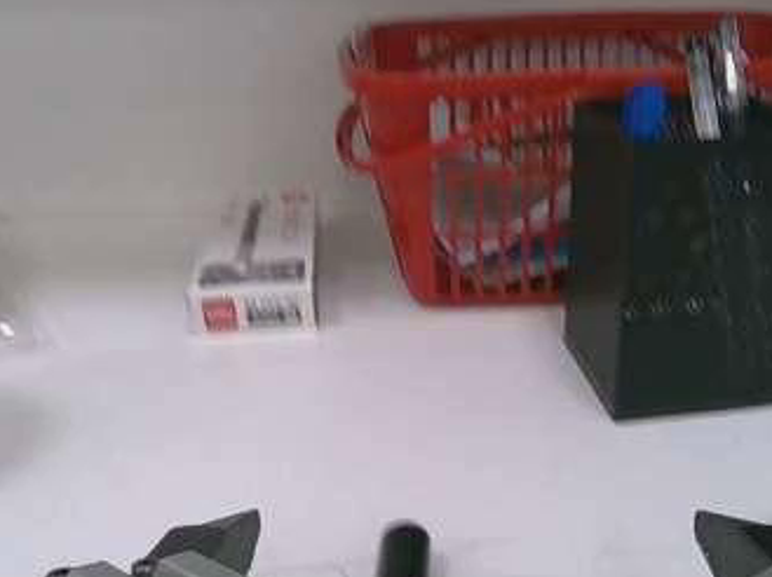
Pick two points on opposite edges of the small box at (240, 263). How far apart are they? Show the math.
Actual size ≈ 5.8 cm
Opposite edges: (195, 263), (315, 263)
Size in the image = 315 - 195 = 120 px
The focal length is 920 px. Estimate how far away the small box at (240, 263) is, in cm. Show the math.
Depth = focal length * actual size / size in the image = 920 * 5.8 / 120 = 44.5 cm
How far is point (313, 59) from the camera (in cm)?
55.4
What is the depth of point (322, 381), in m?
0.387
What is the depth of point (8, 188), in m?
0.584
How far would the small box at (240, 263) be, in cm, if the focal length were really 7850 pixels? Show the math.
Depth = focal length * actual size / size in the image = 7850 * 5.8 / 120 = 379.4 cm
